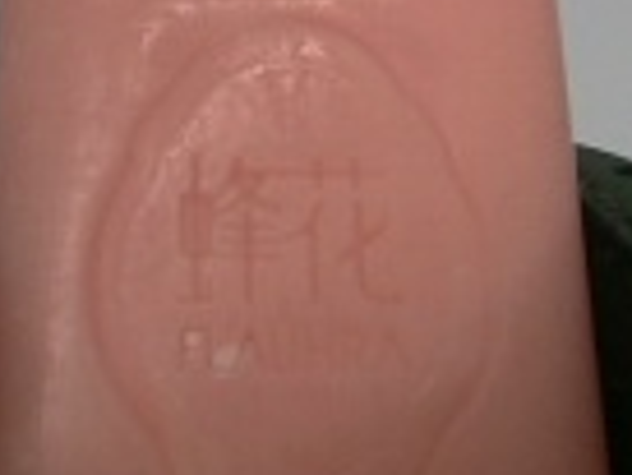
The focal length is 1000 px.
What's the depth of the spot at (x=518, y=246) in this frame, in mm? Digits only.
83
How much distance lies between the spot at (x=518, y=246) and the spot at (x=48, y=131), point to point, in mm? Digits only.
39
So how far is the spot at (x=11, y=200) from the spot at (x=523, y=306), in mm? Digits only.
41
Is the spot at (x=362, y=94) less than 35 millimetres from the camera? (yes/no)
no
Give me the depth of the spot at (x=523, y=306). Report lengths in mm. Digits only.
83
